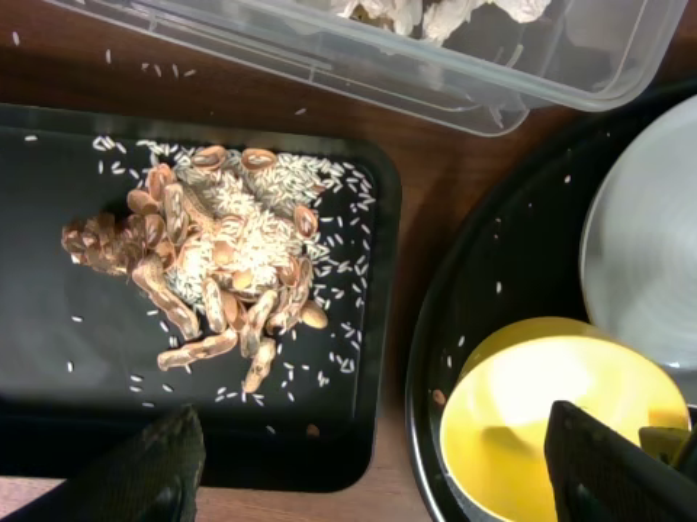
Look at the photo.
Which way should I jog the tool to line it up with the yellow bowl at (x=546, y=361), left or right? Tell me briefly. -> Right for the yellow bowl at (x=546, y=361).
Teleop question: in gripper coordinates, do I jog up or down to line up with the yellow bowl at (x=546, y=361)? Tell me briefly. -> You'd move down.
